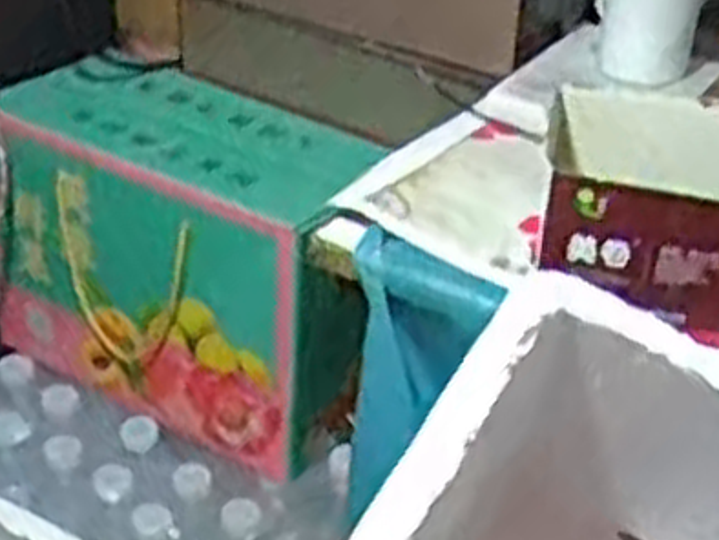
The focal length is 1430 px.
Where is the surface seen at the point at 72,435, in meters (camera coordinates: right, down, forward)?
(-0.238, 0.137, 1.195)

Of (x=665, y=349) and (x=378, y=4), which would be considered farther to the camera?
(x=378, y=4)

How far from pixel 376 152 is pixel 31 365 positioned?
1.211ft

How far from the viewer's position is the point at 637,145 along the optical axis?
2.782 ft

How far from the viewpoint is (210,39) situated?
3.947ft

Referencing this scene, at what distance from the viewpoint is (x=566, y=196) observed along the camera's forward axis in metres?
0.767

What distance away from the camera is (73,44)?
1.223 meters

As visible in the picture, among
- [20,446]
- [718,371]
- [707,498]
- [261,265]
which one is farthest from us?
[20,446]

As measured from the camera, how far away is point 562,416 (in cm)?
81.3

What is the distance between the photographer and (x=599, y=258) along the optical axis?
0.779 meters

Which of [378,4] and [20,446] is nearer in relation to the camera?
[378,4]

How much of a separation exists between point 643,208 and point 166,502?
1.702 ft

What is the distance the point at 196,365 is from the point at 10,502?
175 millimetres

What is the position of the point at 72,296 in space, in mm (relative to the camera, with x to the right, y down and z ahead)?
(-235, 22, 1189)

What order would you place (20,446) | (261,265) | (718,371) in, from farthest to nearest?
(20,446) → (261,265) → (718,371)

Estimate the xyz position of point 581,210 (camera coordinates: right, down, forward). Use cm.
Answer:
(12.0, -3.2, 76.7)

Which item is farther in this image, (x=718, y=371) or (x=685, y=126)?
(x=685, y=126)

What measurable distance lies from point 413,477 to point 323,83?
52.9 cm

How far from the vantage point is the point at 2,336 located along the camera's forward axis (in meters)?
1.261

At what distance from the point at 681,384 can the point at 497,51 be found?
0.435m

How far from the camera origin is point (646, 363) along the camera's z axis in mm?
702

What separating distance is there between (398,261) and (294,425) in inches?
11.46

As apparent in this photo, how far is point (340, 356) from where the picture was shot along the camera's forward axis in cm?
106.8
